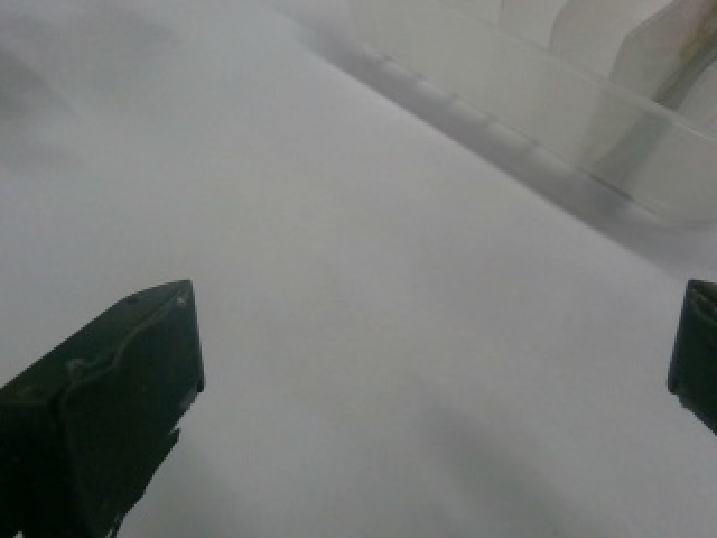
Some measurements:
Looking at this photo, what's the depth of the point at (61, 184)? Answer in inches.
~9.5in
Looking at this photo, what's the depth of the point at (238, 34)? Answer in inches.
~11.6in
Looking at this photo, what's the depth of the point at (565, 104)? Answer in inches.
~7.4in
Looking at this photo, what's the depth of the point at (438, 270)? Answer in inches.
~7.5in
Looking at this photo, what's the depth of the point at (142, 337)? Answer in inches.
~2.9in
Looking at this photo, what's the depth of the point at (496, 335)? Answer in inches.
~6.8in
